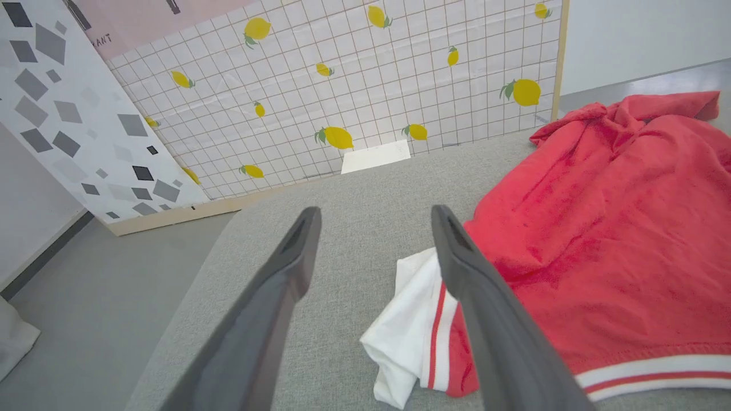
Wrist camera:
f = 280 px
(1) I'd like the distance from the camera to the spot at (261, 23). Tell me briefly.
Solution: Depth: 71.4 cm.
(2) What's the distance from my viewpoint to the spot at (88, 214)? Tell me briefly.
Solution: Roughly 148.1 cm from the viewpoint.
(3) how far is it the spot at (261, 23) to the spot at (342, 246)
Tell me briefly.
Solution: Roughly 69.6 cm in a straight line.
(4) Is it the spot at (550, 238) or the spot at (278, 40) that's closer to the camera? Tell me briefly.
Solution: The closer one is the spot at (550, 238).
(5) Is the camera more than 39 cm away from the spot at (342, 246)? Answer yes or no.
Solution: No
